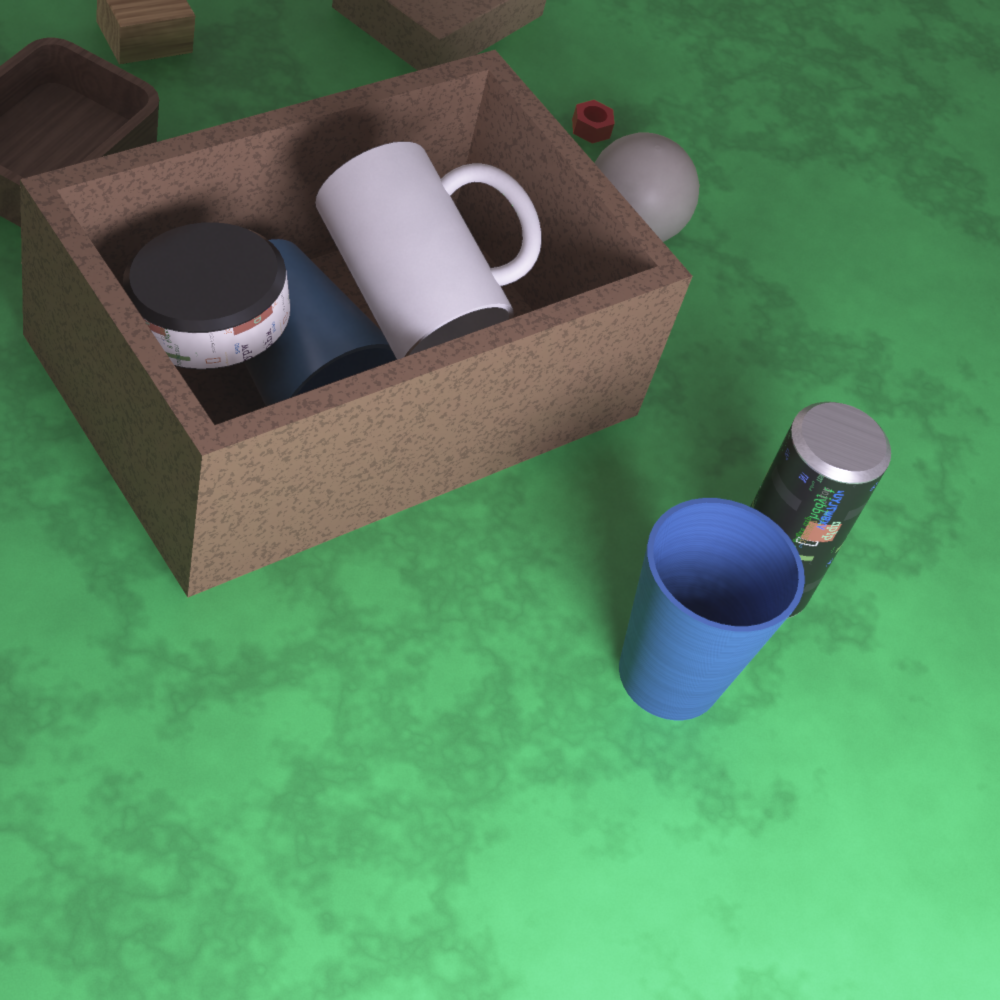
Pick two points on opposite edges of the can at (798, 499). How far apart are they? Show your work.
Real size ≈ 5.2 cm
Endpoints: (764, 479), (850, 530)
Apparent size = sqrt((850 - 764)^2 + (530 - 479)^2) = 100 px
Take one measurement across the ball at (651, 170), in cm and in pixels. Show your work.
Real size ≈ 6.6 cm
Endpoints: (622, 137), (691, 216)
Apparent size = sqrt((691 - 622)^2 + (216 - 137)^2) = 105 px
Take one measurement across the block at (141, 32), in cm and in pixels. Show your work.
Real size ≈ 5.9 cm
Endpoints: (102, 32), (193, 32)
Apparent size = 193 - 102 = 91 px
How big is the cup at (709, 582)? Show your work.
Real size ≈ 12.0 cm
Endpoints: (623, 685), (766, 517)
Apparent size = sqrt((766 - 623)^2 + (685 - 517)^2) = 221 px
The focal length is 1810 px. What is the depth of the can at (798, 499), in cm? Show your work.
Depth = focal length * real size / apparent size = 1810 * 5.2 / 100 = 94.1 cm
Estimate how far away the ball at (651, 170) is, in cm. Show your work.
Depth = focal length * real size / apparent size = 1810 * 6.6 / 105 = 113.8 cm
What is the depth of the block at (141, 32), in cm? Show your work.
Depth = focal length * real size / apparent size = 1810 * 5.9 / 91 = 117.4 cm
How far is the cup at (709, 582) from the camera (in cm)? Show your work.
Depth = focal length * real size / apparent size = 1810 * 12.0 / 221 = 98.3 cm
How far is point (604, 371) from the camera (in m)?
1.01
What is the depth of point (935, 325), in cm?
118.1
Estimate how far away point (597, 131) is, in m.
1.22
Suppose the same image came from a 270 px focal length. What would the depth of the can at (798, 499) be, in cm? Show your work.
Depth = focal length * real size / apparent size = 270 * 5.2 / 100 = 14.0 cm
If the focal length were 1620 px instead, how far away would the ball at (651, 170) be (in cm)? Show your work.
Depth = focal length * real size / apparent size = 1620 * 6.6 / 105 = 101.8 cm
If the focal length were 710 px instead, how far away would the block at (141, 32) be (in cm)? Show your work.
Depth = focal length * real size / apparent size = 710 * 5.9 / 91 = 46.0 cm
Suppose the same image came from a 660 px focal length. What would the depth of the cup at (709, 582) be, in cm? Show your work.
Depth = focal length * real size / apparent size = 660 * 12.0 / 221 = 35.8 cm
